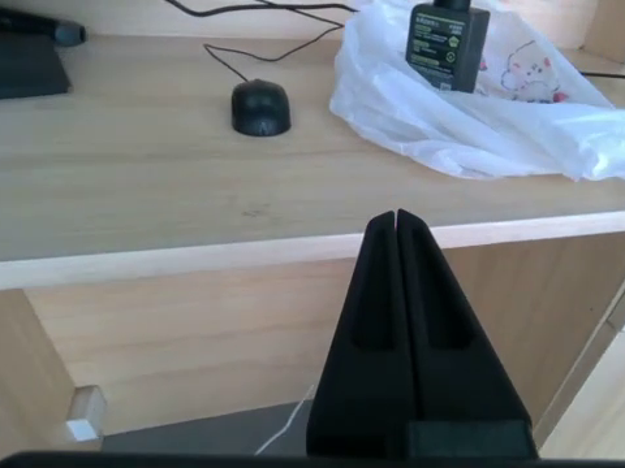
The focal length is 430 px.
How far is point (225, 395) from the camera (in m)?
1.076
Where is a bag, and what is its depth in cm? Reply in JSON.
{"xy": [538, 124], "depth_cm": 26.3}
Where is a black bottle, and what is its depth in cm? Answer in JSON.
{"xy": [448, 25], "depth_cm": 35.8}
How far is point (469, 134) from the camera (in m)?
0.310
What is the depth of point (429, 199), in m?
0.294
